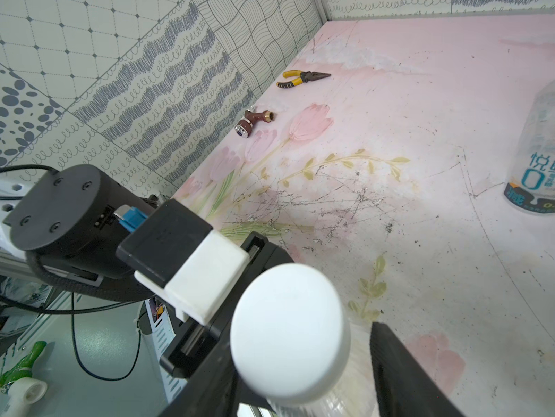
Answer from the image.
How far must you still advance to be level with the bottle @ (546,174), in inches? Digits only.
5.5
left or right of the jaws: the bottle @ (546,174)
right
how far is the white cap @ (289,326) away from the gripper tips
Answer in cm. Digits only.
3.1
